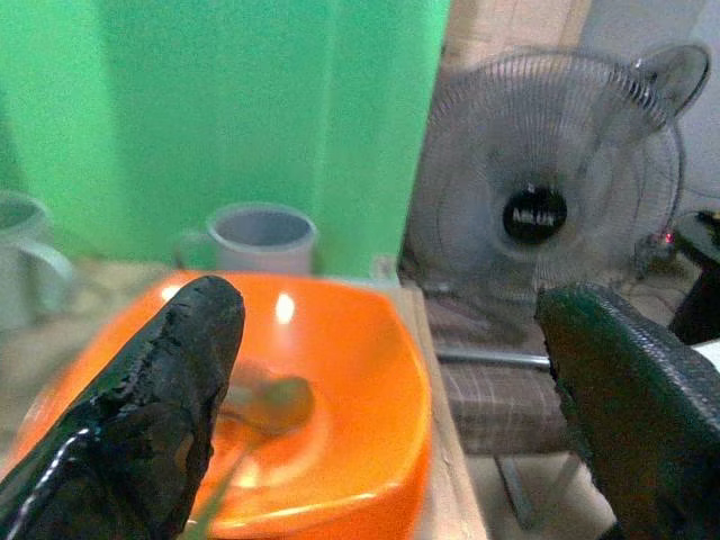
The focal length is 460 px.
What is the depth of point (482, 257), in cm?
71.1
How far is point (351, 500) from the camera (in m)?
0.187
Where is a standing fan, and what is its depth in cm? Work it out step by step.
Location: (551, 209)
Edge pixels: (524, 303), (577, 51)
Apparent size = √((577 − 524)² + (303 − 51)²) = 258 px
Real size ≈ 39.6 cm
Distance from the camera = focal length × real size / apparent size = 460 × 39.6 / 258 = 70.6 cm
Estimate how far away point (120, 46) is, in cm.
32.6
